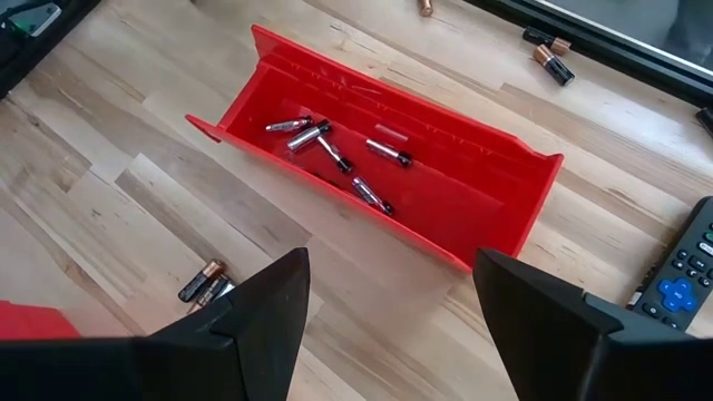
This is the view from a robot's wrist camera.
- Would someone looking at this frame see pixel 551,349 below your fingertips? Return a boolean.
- True.
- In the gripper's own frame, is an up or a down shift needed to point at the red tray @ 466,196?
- For pointing at the red tray @ 466,196, the required vertical shift in the gripper's own frame is down.
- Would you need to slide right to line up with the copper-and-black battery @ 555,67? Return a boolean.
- True
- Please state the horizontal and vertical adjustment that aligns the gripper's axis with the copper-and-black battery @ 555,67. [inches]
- Go 7.3 inches to the right and 2.1 inches up.
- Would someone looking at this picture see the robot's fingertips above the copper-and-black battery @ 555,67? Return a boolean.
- False.
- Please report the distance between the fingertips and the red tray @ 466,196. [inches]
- 10.1 inches.
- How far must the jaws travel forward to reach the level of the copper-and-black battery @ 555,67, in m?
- About 0.297 metres, forward only.
